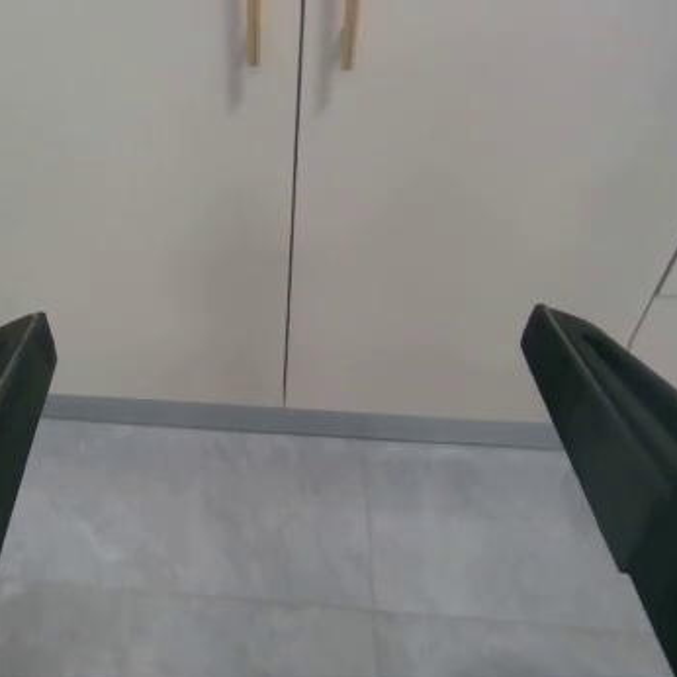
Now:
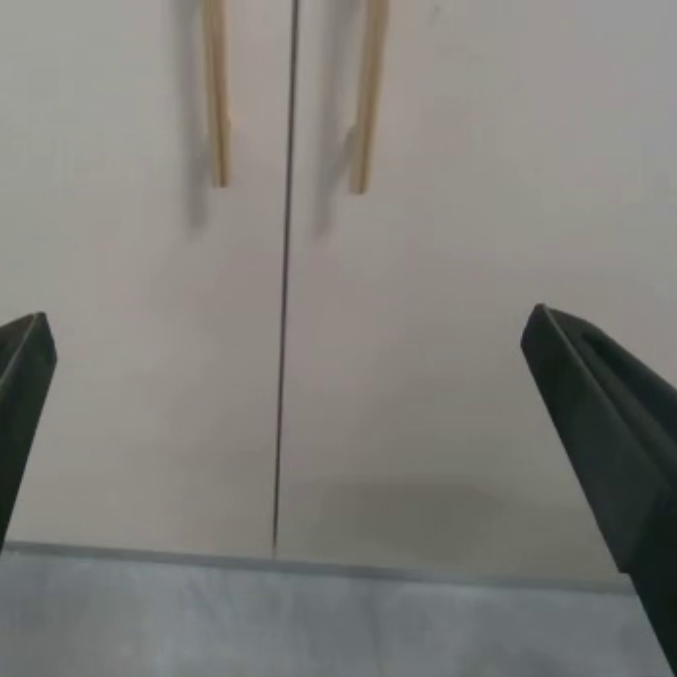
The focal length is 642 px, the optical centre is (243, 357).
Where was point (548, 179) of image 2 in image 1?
[473, 60]
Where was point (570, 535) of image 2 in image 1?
[515, 375]
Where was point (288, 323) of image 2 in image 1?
[298, 179]
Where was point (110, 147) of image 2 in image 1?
[181, 39]
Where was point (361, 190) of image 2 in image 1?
[348, 67]
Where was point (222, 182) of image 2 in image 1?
[253, 62]
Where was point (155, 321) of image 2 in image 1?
[202, 179]
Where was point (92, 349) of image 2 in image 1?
[155, 203]
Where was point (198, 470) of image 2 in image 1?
[227, 315]
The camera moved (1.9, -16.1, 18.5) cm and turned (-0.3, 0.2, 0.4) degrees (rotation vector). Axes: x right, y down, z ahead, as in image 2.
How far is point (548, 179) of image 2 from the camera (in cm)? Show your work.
In image 1: (473, 60)
Lens distortion: small
Without the rotation = (473, 60) rotated by (0.3, -0.2, -0.4) degrees = (469, 55)
Disparity in y = 55 - 179 = -124 px
Pixels from centre = 55 - 357 = -302 px
Depth = (focal length * move down - pixels from centre * move ahead) / disparity = (642 * (-16.1) - (-302) * 18.5) / (-124) = (-10336.2 - (-5587)) / (-124) = -4749.2 / (-124) = 38.3 cm
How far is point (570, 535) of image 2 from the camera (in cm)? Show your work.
In image 1: (515, 375)
Lens distortion: small
Without the rotation = (515, 375) rotated by (0.3, -0.2, -0.4) degrees = (512, 370)
Disparity in y = 370 - 535 = -165 px
Pixels from centre = 370 - 357 = 13 px
Depth = (focal length * move down - pixels from centre * move ahead) / disparity = (642 * (-16.1) - 13 * 18.5) / (-165) = (-10336.2 - 240.5) / (-165) = -10576.7 / (-165) = 64.1 cm
